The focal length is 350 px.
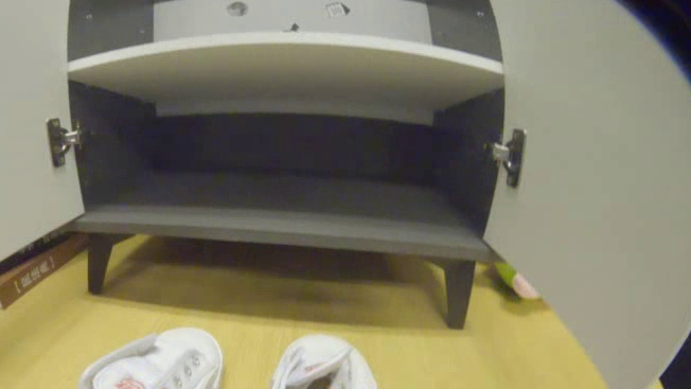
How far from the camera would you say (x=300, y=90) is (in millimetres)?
459

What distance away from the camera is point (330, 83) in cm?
41.3

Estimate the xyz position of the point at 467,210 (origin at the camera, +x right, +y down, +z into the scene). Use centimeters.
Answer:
(15.2, 1.4, 40.0)

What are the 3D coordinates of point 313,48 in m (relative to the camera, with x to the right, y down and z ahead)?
(-0.017, -0.153, 0.287)

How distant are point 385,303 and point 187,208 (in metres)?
0.263

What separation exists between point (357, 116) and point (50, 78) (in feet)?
1.393

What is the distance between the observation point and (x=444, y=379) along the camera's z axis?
0.274m

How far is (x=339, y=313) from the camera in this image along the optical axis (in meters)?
0.361

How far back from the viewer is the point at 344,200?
1.320 feet

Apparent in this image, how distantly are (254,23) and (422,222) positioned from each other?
1.503 ft

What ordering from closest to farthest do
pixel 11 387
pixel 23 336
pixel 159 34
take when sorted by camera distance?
pixel 11 387 → pixel 23 336 → pixel 159 34

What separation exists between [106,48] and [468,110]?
0.478 m

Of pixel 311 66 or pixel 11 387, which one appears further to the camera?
pixel 311 66

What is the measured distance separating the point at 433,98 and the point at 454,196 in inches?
5.87

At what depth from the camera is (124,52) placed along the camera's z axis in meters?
0.261

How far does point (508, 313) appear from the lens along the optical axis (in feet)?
1.341

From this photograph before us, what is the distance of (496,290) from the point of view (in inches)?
18.22

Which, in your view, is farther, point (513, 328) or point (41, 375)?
point (513, 328)

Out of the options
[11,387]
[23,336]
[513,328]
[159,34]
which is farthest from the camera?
[159,34]

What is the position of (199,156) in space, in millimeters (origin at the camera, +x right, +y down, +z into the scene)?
(-236, -80, 530)

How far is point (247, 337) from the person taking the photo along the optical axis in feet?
0.965

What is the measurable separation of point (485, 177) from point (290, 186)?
24.8cm

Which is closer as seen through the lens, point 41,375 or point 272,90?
point 41,375
